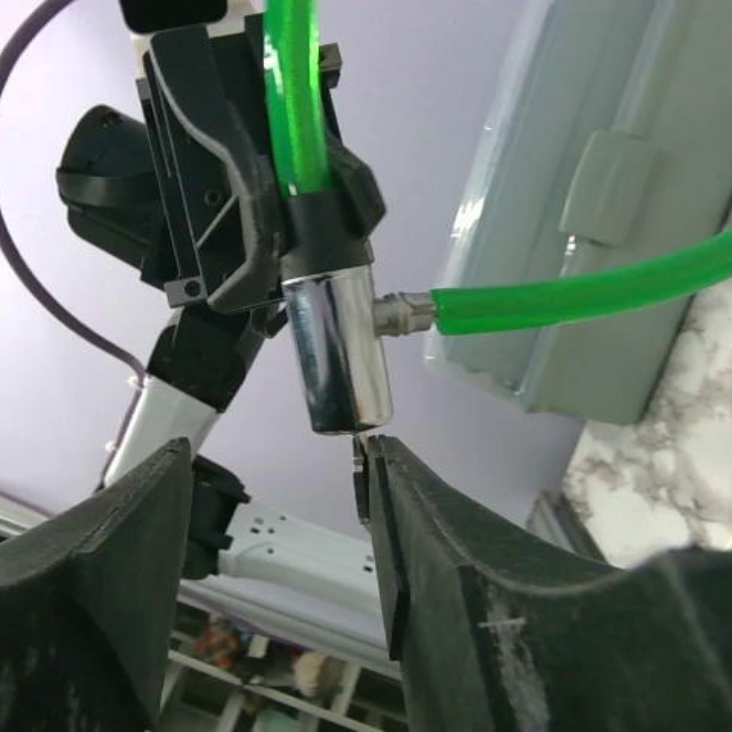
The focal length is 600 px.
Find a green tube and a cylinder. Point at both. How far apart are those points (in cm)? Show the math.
Green tube: at (292, 52), depth ≈ 13.7 cm
Cylinder: at (328, 305), depth ≈ 13.7 cm
Difference across the image ≈ 5.9 cm
Depth difference = 13.7 - 13.7 = 0.0 cm
Total distance = sqrt(difference across the image^2 + depth difference^2) = sqrt(5.9^2 + 0.0^2) = 5.9 cm
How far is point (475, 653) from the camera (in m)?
0.061
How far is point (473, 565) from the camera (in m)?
0.069
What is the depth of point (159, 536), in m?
0.118
